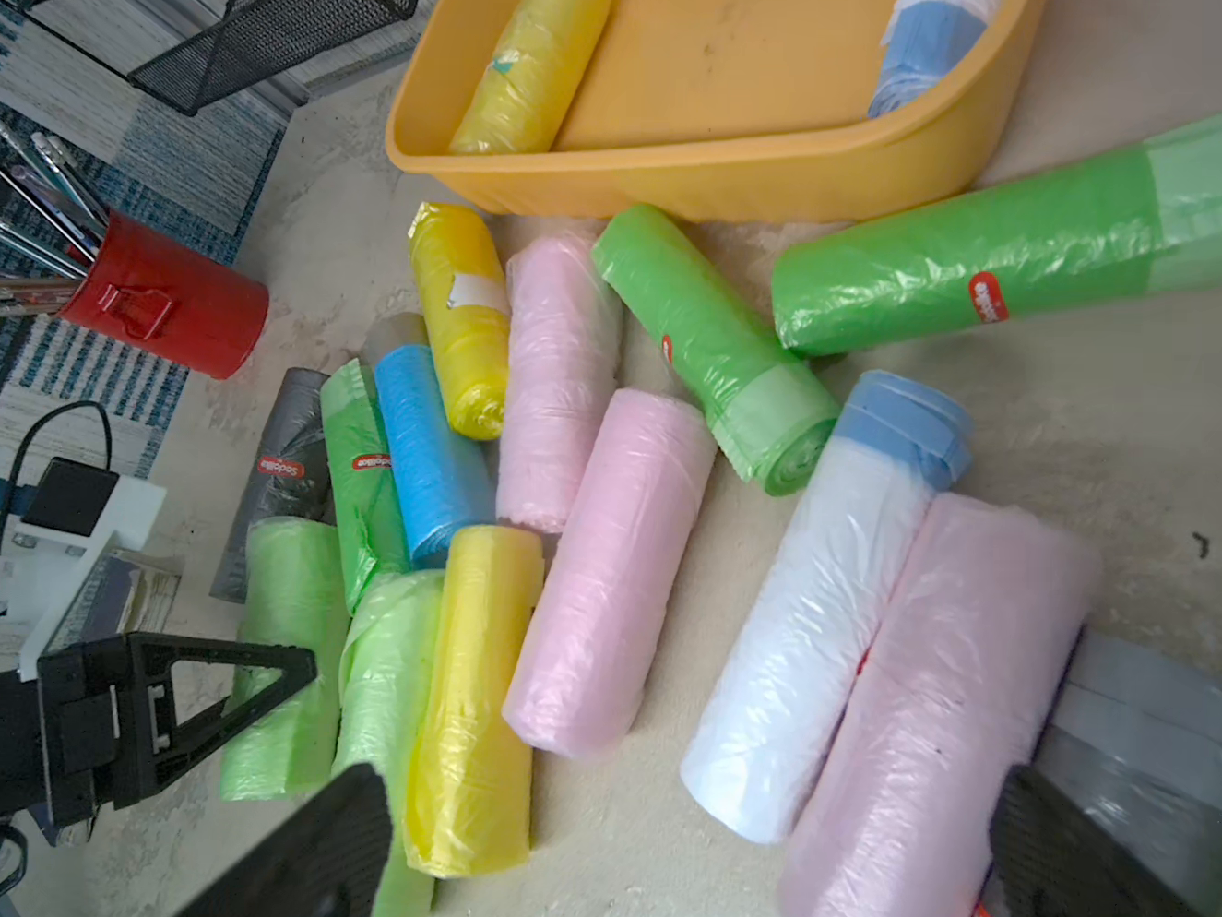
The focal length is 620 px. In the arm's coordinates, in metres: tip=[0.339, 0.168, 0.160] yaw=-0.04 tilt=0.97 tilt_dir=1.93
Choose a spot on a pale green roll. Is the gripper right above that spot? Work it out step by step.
Pale green roll: at (278, 757)
Where the gripper would land: (866, 783)
Error right in the image ≈ -0.294 m
Error up in the image ≈ 0.000 m
Image right, in the arm's axes = (cos(yaw), sin(yaw)) = (cos(-0.04), sin(-0.04)) = (0.999, -0.040)
Image up, in the arm's axes = (-sin(yaw), cos(yaw)) = (0.040, 0.999)
Move = error right * image right + error up * image up = -0.294 * (0.999, -0.040) + 0.000 * (0.040, 0.999) = (-0.294, 0.012) m
Target = tip + move = (0.339, 0.168) + (-0.294, 0.012) = (0.045, 0.180) m
Length of the move = sqrt((-0.294)^2 + 0.012^2) = 0.294 m
Lined up (within 0.02 m)? 0.294 >= 0.02, so no
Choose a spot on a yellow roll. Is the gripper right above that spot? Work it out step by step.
Yellow roll: at (469, 761)
Where the gripper would land: (866, 783)
Error right in the image ≈ -0.164 m
Error up in the image ≈ 0.001 m
Image right, in the arm's axes = (cos(yaw), sin(yaw)) = (cos(-0.04), sin(-0.04)) = (0.999, -0.040)
Image up, in the arm's axes = (-sin(yaw), cos(yaw)) = (0.040, 0.999)
Move = error right * image right + error up * image up = -0.164 * (0.999, -0.040) + 0.001 * (0.040, 0.999) = (-0.164, 0.008) m
Target = tip + move = (0.339, 0.168) + (-0.164, 0.008) = (0.175, 0.176) m
Length of the move = sqrt((-0.164)^2 + 0.008^2) = 0.164 m
Lined up (within 0.02 m)? 0.164 >= 0.02, so no
